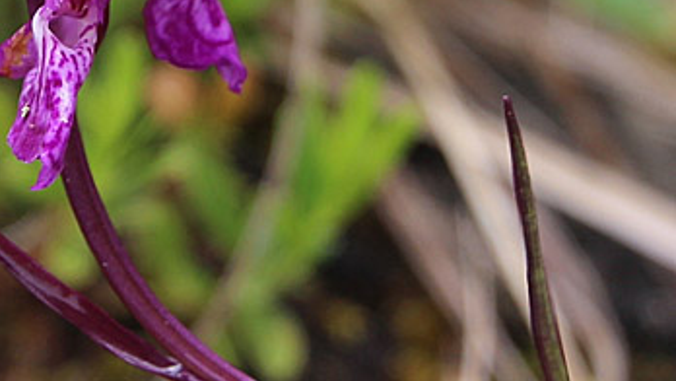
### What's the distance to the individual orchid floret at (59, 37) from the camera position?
0.120 m from the camera.

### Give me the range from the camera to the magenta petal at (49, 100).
About 0.114 m.

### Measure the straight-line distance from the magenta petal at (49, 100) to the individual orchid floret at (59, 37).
That's roughly 0.007 m.

